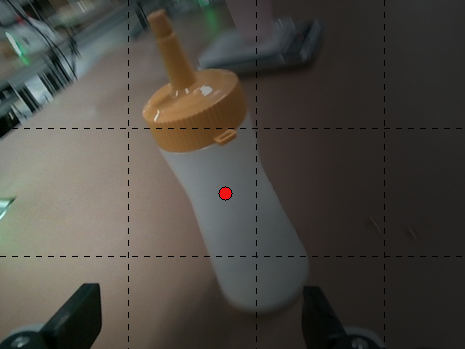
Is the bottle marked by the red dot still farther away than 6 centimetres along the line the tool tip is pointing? No.
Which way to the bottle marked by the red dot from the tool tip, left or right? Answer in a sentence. With respect to the fingers, the bottle marked by the red dot is located on the right.
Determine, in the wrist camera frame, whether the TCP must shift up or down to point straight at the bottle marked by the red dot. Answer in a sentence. As shown by the wrist cam, the gripper reaches the bottle marked by the red dot in aim by moving up.
